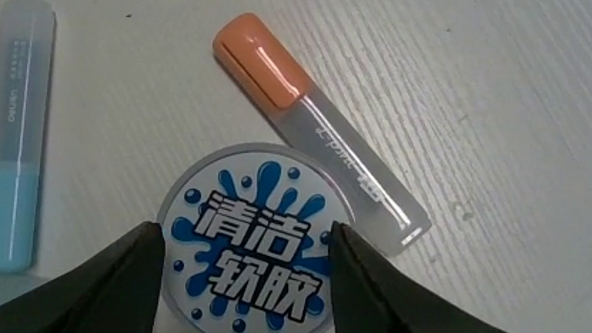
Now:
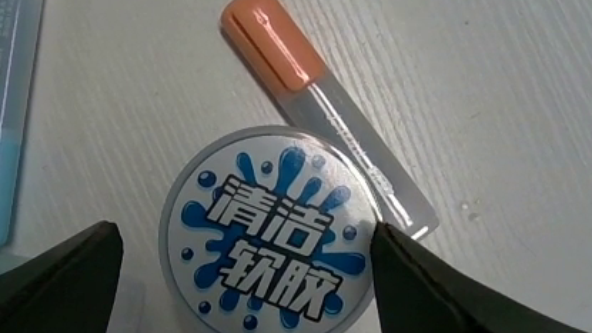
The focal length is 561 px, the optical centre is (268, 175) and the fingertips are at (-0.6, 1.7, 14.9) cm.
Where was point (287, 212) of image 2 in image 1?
[267, 222]
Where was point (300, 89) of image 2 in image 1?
[289, 106]
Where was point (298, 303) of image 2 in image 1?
[283, 306]
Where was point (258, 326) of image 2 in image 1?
[247, 329]
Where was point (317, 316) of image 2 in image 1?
[300, 317]
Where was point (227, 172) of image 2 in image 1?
[210, 188]
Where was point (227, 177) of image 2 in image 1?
[211, 193]
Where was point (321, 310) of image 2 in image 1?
[304, 312]
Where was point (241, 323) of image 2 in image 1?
[231, 327]
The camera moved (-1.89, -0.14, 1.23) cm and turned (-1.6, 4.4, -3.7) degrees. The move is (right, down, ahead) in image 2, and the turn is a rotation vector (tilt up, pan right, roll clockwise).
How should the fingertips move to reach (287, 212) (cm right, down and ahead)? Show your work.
Same point in image 1: (267, 222)
Lens distortion: small
Corrected for the turn = (267, 222) rotated by (1.6, -4.4, 3.7) degrees = (221, 205)
Shift in x = 221 - 287 = -66 px
Pixels from centre = 221 - 268 = -47 px
Depth = (focal length × move right - pixels from centre × move ahead) / shift = (561 × (-1.89) - (-47) × 1.23) / (-66) = (-1060.29 - (-57.81)) / (-66) = -1002.48 / (-66) = 15.2 cm
Right of the camera = (x - centre x) × depth / focal length = (287 - 268) × 15.2 / 561 = 0.5 cm
Down from the camera = (y - centre y) × depth / focal length = (212 - 175) × 15.2 / 561 = 1.0 cm
From the fingertips = (right, down, depth) - fingertips = (0.5, 1.0, 15.2) - (-0.6, 1.7, 14.9) = (1.1, -0.7, 0.3) cm
Is that point where the fingertips would close? maybe
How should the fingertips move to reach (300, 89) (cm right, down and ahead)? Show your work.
Same point in image 1: (289, 106)
Lens distortion: small
Corrected for the turn = (289, 106) rotated by (1.6, -4.4, 3.7) degrees = (251, 90)
Shift in x = 251 - 300 = -49 px
Pixels from centre = 251 - 268 = -17 px
Depth = (focal length × move right - pixels from centre × move ahead) / shift = (561 × (-1.89) - (-17) × 1.23) / (-49) = (-1060.29 - (-20.91)) / (-49) = -1039.38 / (-49) = 21.2 cm
Right of the camera = (x - centre x) × depth / focal length = (300 - 268) × 21.2 / 561 = 1.2 cm
Down from the camera = (y - centre y) × depth / focal length = (89 - 175) × 21.2 / 561 = -3.2 cm
From the fingertips = (right, down, depth) - fingertips = (1.2, -3.2, 21.2) - (-0.6, 1.7, 14.9) = (1.8, -4.9, 6.3) cm
Is that point where the fingertips would close? no
